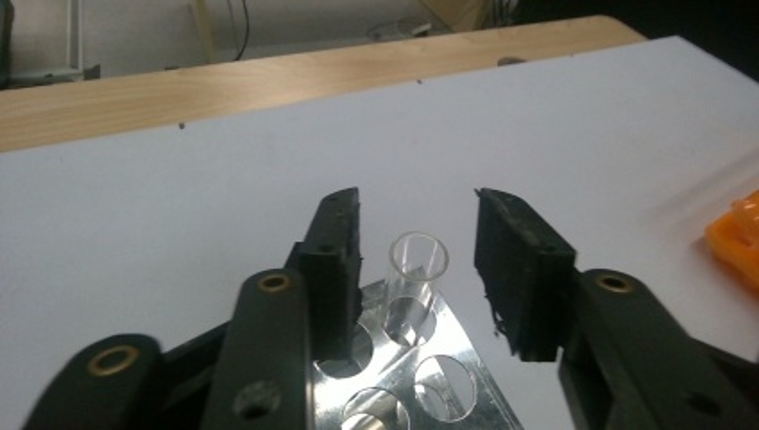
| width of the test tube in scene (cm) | 1.3 |
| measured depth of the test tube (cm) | 10.1 |
